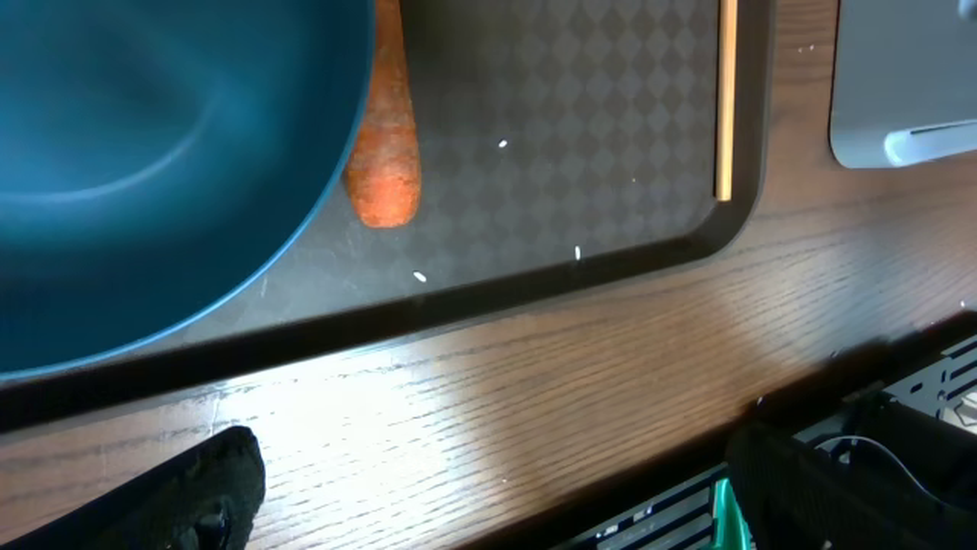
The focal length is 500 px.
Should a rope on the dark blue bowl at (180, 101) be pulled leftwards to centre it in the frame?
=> no
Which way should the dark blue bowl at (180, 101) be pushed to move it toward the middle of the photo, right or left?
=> right
